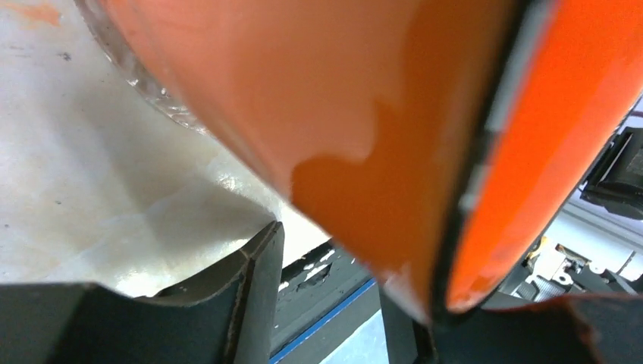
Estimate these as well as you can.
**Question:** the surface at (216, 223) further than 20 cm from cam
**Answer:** No

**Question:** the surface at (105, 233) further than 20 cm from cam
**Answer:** No

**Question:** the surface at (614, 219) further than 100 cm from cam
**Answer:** No

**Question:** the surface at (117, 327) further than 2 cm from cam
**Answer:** Yes

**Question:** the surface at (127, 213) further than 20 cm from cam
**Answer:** No

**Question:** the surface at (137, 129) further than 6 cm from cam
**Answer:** Yes

